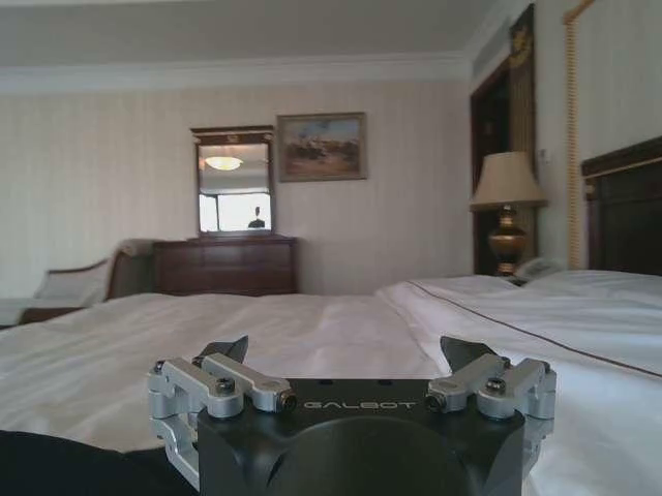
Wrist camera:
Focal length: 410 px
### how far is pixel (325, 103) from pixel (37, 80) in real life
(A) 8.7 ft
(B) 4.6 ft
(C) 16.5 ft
(A) 8.7 ft

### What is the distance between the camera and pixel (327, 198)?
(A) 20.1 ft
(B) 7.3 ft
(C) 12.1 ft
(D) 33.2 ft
(C) 12.1 ft

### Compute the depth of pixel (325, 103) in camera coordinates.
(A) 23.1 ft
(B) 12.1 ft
(B) 12.1 ft

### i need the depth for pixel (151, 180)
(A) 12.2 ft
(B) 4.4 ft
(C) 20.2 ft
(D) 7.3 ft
(A) 12.2 ft

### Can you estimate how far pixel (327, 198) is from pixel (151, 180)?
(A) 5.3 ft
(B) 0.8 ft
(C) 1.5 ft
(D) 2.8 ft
(A) 5.3 ft

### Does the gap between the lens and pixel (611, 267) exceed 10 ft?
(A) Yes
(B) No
(B) No

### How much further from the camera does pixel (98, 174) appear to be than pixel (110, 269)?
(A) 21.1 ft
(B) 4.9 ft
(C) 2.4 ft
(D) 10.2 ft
(C) 2.4 ft

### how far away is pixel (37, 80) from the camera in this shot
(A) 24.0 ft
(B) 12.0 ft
(B) 12.0 ft

